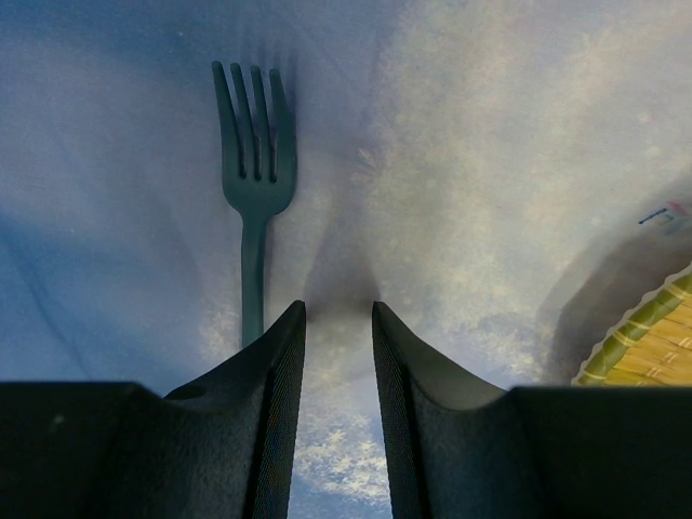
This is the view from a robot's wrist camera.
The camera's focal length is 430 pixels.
Prompt: Forward distance along the approach axis, fingertips to the cloth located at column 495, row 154? Reply in plain English.
Response: 2.0 cm forward.

Prompt: Before grasping the fork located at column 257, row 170, should you move the gripper right? Yes or no?
Response: No.

Prompt: Tool tip moves 4 cm along its heading. Still short of the fork afterwards? Yes or no?
Response: No.

Prompt: Is the tool tip left of the round yellow woven plate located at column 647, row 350? Yes or no?
Response: Yes.

Prompt: How far do I shift left or right to line up with the cloth? Reply in plain English.
Response: 4.6 cm right, more or less.

